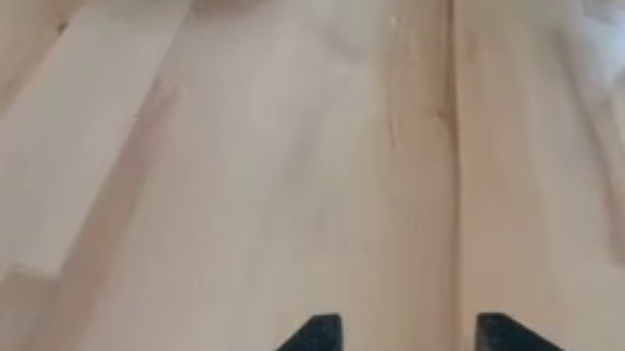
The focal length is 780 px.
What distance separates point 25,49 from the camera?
33.2 centimetres

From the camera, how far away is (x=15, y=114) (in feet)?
0.993

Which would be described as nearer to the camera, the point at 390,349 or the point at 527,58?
the point at 390,349

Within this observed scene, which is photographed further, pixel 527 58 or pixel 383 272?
pixel 527 58

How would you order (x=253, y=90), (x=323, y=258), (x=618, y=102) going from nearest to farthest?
(x=323, y=258), (x=253, y=90), (x=618, y=102)

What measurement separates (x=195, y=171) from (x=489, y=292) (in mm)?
122

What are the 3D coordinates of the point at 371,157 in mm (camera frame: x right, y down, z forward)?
(26, -8, 338)

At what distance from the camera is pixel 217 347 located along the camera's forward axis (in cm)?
24.7

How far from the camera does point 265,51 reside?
0.377m

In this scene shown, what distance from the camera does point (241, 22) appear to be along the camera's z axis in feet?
1.283

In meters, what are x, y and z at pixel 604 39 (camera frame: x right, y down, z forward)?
(0.184, -0.085, 0.486)

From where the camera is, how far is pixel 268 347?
0.252 meters

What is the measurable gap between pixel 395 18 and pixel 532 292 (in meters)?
0.192

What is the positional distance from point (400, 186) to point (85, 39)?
0.153m

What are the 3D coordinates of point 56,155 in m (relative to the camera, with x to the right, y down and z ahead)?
(-0.095, -0.007, 0.292)

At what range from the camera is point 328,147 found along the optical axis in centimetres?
33.6

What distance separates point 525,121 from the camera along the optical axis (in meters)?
0.391

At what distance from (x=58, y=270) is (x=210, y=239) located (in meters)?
0.053

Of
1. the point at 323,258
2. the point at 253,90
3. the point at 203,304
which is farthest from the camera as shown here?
the point at 253,90

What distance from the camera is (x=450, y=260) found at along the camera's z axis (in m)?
0.303

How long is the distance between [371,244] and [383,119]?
0.271ft

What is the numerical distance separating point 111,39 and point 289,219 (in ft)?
0.409

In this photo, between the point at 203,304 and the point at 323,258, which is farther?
the point at 323,258
